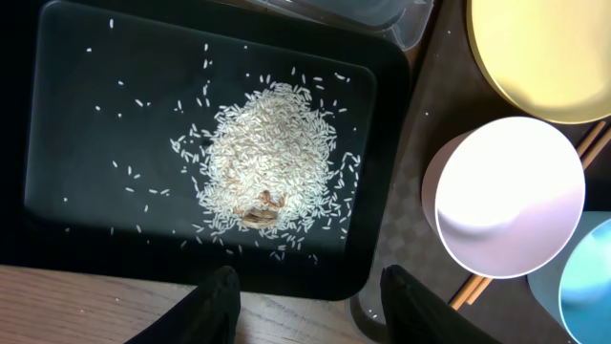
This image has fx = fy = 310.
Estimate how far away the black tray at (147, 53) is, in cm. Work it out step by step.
Real size ≈ 26.9 cm
Opposite edges: (16, 122), (392, 164)
Size in the image = √((392 - 16)² + (164 - 122)²) = 378 px
Distance = focal length × real size / size in the image = 310 × 26.9 / 378 = 22.1 cm
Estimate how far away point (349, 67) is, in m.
0.241
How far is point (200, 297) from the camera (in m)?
0.071
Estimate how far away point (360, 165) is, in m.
0.254
